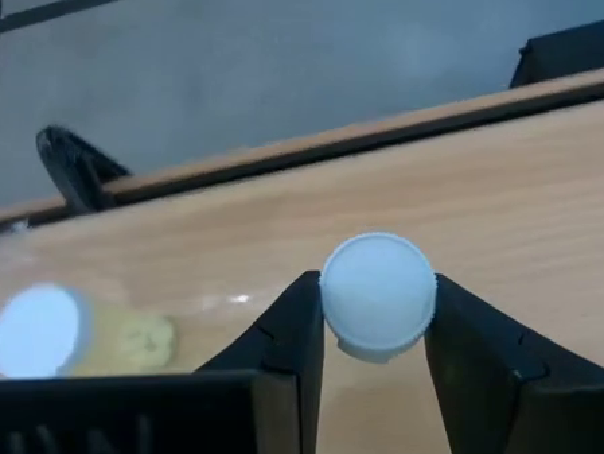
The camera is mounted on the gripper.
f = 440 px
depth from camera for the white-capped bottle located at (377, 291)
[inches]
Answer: 3.7 in
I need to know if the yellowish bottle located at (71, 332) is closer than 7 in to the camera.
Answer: yes
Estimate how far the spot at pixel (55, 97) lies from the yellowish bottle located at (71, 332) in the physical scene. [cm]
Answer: 152.0 cm
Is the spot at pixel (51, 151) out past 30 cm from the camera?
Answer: no
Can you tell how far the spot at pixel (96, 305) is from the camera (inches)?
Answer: 5.4 in
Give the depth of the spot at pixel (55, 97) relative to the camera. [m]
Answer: 1.403 m
